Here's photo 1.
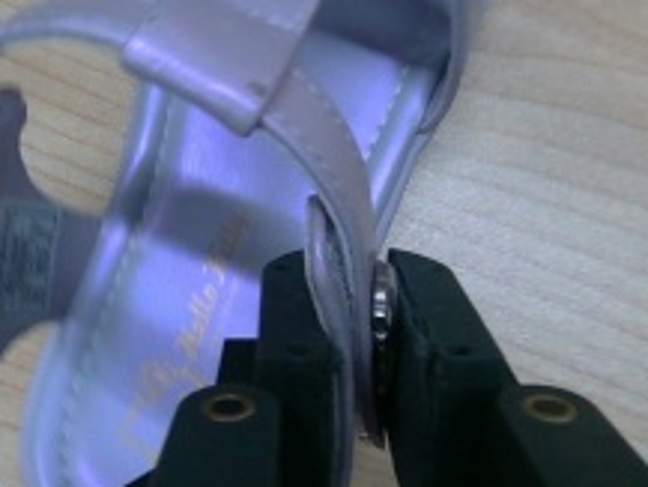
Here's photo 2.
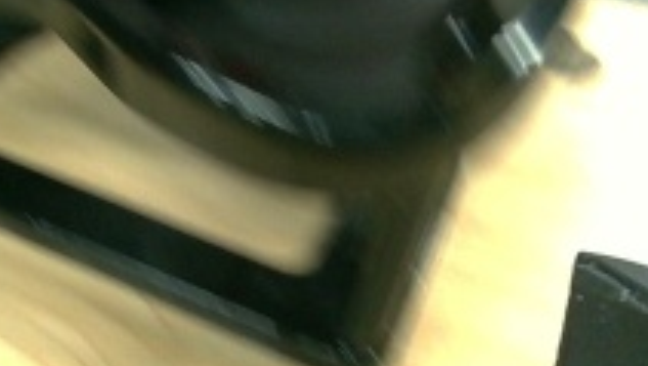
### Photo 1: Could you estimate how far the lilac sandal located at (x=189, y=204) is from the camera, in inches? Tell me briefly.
5 in.

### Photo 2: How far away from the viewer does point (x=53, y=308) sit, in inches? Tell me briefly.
Around 9 in.

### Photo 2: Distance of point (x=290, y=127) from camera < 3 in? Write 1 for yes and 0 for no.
0

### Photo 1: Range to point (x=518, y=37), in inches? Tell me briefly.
Roughly 6 in.

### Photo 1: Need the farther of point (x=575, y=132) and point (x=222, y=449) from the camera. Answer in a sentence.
Point (x=575, y=132) is the more distant one.

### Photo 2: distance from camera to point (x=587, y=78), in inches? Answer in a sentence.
The camera is 15 in from point (x=587, y=78).

